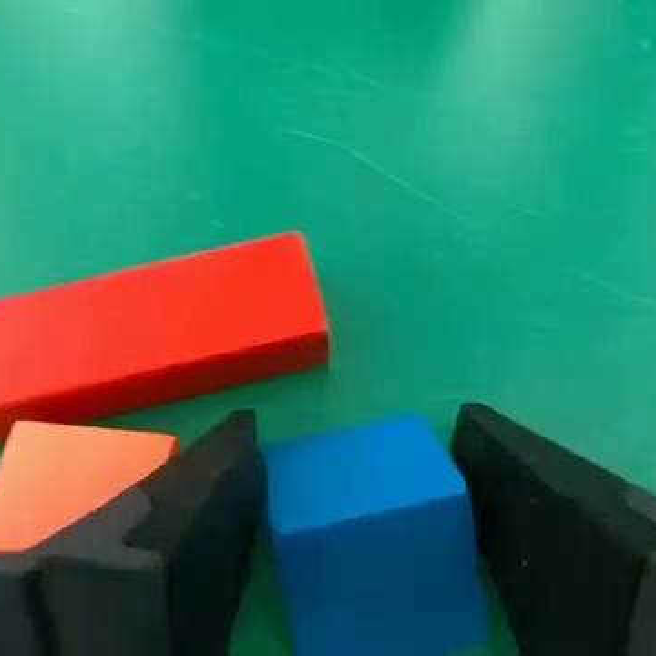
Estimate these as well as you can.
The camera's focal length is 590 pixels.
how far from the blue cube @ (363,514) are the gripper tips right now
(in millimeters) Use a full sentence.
Right now, the blue cube @ (363,514) is 21 millimeters from the gripper tips.
